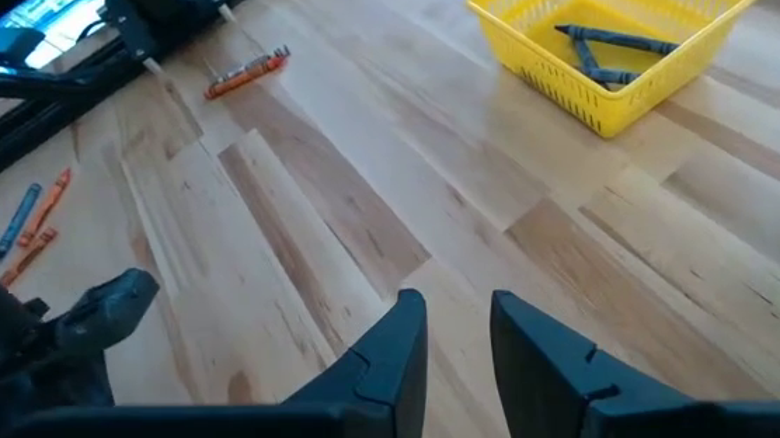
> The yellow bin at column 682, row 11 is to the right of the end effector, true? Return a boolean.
true
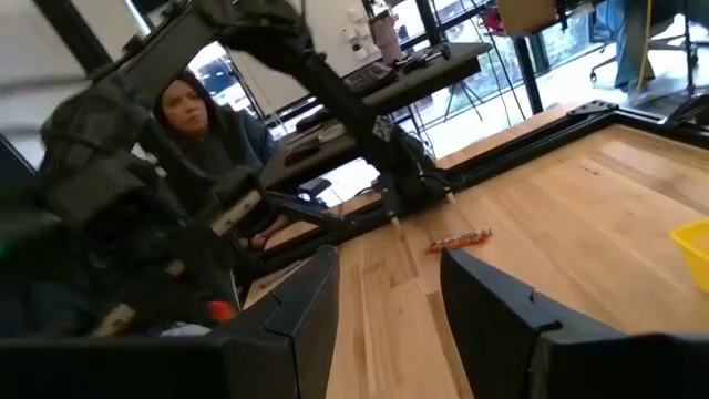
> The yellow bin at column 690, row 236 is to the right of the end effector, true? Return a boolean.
true
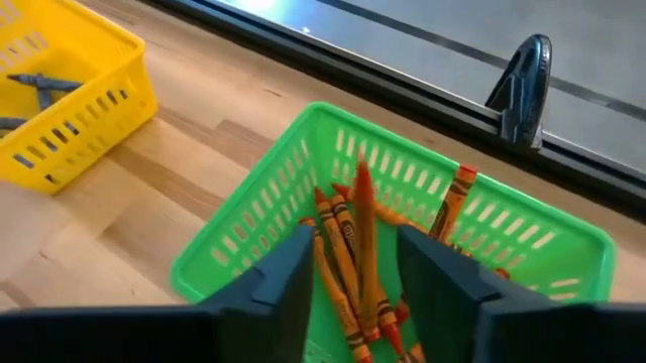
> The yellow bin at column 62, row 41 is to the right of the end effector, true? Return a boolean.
false
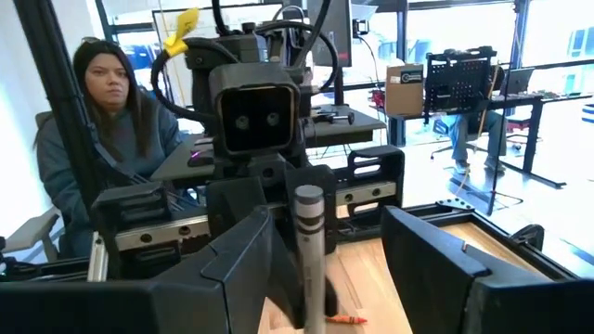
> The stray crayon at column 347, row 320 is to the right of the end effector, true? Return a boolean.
true
